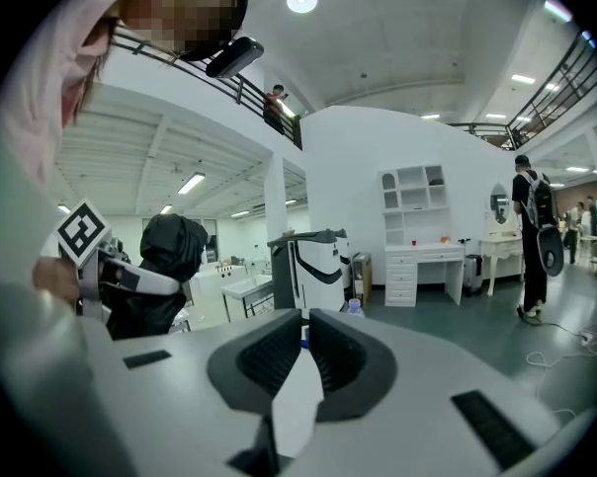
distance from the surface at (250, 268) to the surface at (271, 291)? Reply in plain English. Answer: Estimated: 15.8 ft.
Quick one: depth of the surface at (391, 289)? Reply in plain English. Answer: 5.5 ft.
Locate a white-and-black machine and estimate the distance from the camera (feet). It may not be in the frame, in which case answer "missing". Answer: (314, 265), 4.4 ft
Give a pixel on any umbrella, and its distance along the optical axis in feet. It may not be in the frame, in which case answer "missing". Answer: missing
